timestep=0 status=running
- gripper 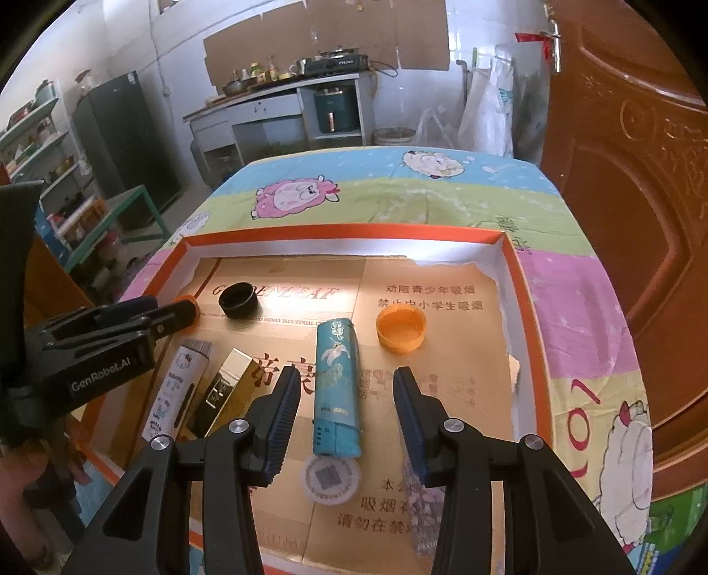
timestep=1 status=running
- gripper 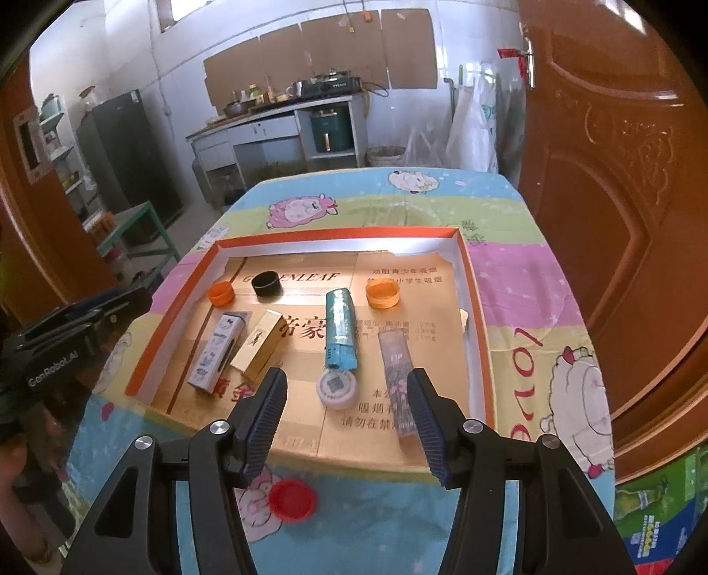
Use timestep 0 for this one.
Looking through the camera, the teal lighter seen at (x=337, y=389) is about 5.2 in away.
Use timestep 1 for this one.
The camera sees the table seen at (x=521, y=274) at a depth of 10.0 in.
